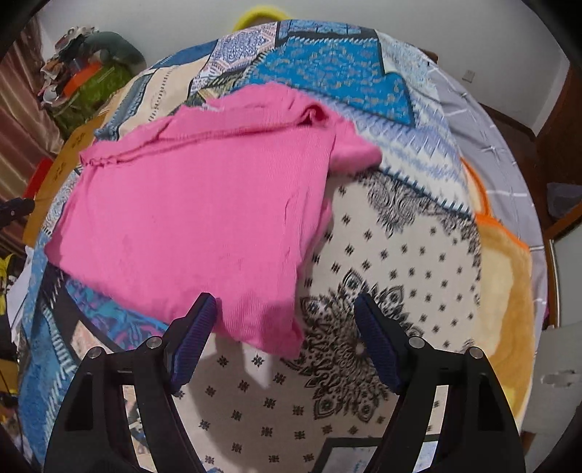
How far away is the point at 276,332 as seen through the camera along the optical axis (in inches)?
4.38

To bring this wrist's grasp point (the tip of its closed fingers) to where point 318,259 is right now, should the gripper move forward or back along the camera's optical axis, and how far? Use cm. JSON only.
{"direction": "forward", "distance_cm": 2.1}

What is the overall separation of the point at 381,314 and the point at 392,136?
0.211m

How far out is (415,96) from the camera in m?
0.230

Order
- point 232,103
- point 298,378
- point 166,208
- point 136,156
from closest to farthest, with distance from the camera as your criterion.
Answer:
1. point 298,378
2. point 166,208
3. point 136,156
4. point 232,103

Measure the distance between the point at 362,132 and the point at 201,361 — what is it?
0.824 ft

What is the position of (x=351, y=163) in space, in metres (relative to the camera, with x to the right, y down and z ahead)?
(0.049, -0.056, 0.149)

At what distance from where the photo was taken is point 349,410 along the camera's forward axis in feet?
0.360

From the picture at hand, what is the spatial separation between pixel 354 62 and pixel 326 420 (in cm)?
47.2

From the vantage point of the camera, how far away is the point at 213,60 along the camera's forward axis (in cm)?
35.3

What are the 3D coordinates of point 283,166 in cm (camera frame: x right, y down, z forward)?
(0.0, -4.9, 14.0)

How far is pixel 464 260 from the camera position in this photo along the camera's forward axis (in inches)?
6.13

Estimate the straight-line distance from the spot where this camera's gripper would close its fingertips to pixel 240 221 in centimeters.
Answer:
5.6

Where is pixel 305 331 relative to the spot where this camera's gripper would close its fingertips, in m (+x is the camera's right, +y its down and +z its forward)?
(0.012, 0.019, 0.002)

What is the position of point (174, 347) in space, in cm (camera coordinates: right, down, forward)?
(-4.0, 3.9, 6.8)

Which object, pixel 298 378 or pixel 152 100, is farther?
pixel 152 100

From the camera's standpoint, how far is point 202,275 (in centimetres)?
12.5

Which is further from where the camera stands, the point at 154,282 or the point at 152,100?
the point at 152,100

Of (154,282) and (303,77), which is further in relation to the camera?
(303,77)

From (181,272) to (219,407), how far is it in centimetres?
8.7

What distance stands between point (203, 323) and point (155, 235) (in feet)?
0.261

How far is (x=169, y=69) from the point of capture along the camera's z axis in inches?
15.43

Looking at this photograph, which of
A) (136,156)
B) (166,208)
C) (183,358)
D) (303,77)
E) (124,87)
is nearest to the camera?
(183,358)

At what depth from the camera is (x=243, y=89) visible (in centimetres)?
22.1

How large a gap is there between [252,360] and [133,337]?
91 mm

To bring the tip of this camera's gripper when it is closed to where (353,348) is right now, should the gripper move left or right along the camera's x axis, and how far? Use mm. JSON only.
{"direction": "right", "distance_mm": 45}

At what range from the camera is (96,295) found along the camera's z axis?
134 millimetres
